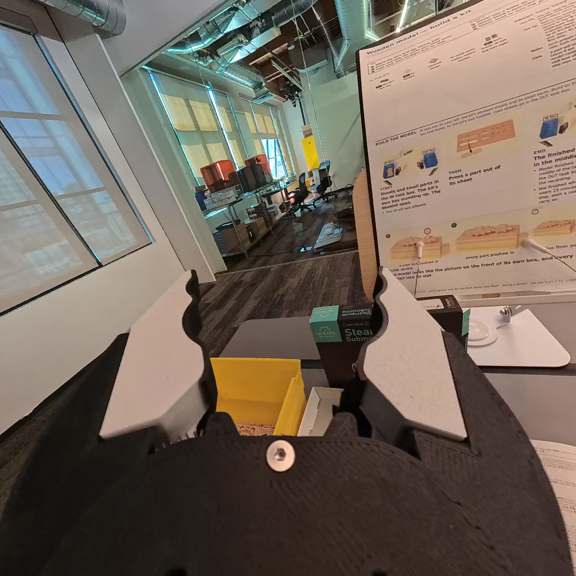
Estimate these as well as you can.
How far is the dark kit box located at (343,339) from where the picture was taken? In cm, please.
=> About 35.1 cm.
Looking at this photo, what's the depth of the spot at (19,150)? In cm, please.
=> The spot at (19,150) sits about 206.6 cm away.
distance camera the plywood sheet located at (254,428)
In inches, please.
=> 16.2 in.
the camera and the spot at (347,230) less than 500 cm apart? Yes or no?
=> Yes.
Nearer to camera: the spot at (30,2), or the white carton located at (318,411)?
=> The white carton located at (318,411), it seems.
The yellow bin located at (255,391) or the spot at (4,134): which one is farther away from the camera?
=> the spot at (4,134)
